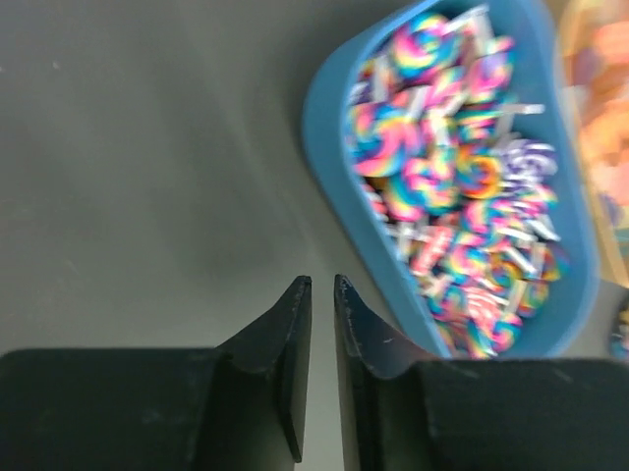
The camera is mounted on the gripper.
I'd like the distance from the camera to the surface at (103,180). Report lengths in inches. About 5.3 inches.
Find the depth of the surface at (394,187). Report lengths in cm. About 16.0 centimeters.
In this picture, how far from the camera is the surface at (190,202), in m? About 0.150 meters.
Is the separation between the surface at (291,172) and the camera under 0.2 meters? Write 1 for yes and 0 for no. 1
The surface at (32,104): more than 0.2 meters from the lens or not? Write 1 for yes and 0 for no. 0
